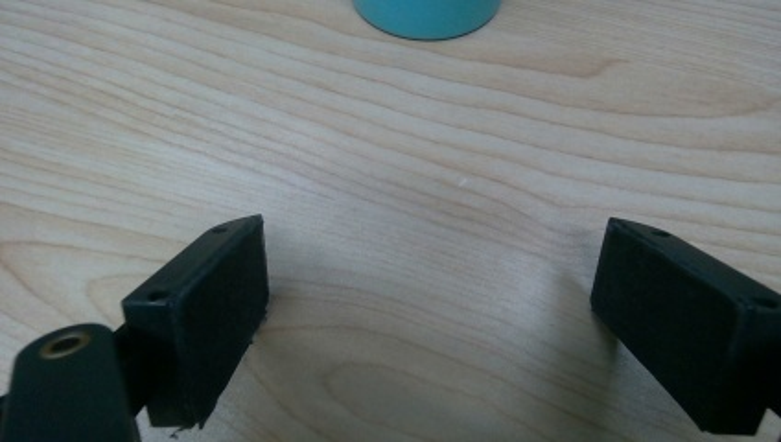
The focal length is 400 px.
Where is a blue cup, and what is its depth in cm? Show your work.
Location: (413, 19)
Edge pixels: (365, 20), (489, 20)
Apparent size = 489 - 365 = 124 px
Real size ≈ 4.4 cm
Depth = focal length × real size / apparent size = 400 × 4.4 / 124 = 14.2 cm
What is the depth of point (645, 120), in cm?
12.5
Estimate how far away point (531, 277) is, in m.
0.10
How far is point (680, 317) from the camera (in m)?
0.07
